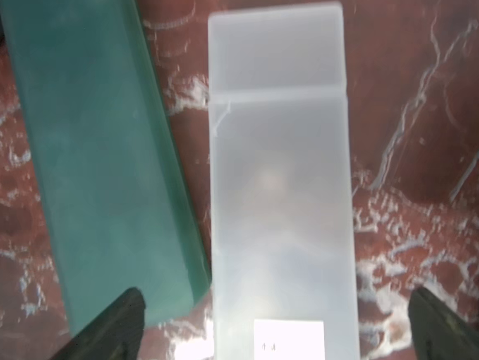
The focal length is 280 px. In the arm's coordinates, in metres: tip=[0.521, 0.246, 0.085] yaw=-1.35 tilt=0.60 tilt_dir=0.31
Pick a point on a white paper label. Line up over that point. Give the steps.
White paper label: pixel (288, 342)
Going straight down, the gripper lands at: (281, 266)
Error right in the image ~ 0.004 m
Error up in the image ~ -0.035 m
Image right, in the arm's axes = (cos(yaw), sin(yaw)) = (cos(-1.35), sin(-1.35)) = (0.219, -0.976)
Image up, in the arm's axes = (-sin(yaw), cos(yaw)) = (0.976, 0.219)
Move = error right * image right + error up * image up = 0.004 * (0.219, -0.976) + (-0.035) * (0.976, 0.219) = (-0.033, -0.012) m
Goal = tip + move = (0.521, 0.246) + (-0.033, -0.012) = (0.488, 0.234) m
Distance to move = sqrt((-0.033)**2 + (-0.012)**2) = 0.035 m
Already lined up (within 0.02 m)? 0.035 >= 0.02, so no
